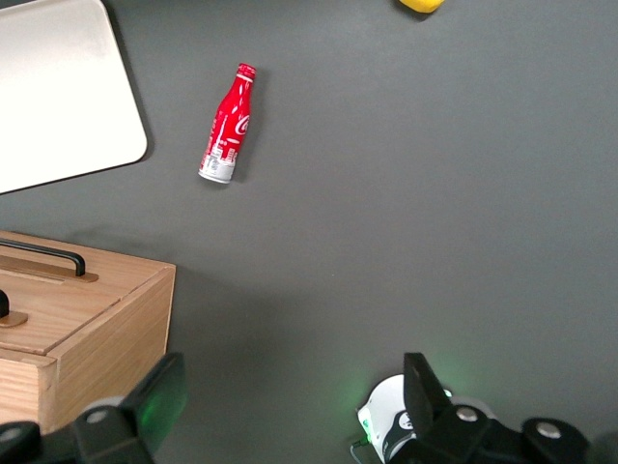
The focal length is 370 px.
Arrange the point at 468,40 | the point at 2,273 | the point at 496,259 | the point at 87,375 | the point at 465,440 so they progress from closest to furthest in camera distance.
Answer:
the point at 465,440
the point at 87,375
the point at 2,273
the point at 468,40
the point at 496,259

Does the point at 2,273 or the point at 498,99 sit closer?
the point at 2,273

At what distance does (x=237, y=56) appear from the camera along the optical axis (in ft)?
1.966

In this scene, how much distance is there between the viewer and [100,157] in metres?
0.628

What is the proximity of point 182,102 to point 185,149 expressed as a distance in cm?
7.5

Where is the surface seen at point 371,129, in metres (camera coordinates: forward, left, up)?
(0.620, -0.096, 0.172)

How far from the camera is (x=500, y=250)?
0.655 meters

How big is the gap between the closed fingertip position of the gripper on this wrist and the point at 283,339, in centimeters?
55.9

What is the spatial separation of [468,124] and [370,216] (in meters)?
0.222

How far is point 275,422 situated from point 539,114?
0.734m

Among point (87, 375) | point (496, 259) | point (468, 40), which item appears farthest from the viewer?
point (496, 259)

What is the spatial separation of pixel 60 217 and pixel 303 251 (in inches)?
17.13

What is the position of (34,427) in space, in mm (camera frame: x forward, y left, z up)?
(93, 71, -49)

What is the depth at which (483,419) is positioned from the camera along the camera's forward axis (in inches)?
3.68

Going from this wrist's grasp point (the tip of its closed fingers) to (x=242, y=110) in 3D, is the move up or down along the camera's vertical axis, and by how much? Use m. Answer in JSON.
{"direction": "up", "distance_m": 0.244}

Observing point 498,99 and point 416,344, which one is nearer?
point 498,99

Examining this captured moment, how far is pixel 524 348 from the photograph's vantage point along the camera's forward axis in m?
0.691

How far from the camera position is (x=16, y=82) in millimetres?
607

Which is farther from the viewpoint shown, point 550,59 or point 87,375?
point 550,59

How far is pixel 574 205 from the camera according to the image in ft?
2.090

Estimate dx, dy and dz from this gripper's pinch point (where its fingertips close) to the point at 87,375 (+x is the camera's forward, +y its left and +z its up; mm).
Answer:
(256, 242, -106)

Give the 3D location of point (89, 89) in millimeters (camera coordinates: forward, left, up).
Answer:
(606, 369, 236)

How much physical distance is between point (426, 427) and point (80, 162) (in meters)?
0.701

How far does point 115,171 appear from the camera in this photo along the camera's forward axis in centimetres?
63.5

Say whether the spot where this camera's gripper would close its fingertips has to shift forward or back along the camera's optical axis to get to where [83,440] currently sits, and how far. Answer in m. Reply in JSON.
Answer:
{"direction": "back", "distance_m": 0.068}

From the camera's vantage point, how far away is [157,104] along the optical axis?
0.614 m

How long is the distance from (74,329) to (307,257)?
36.6 centimetres
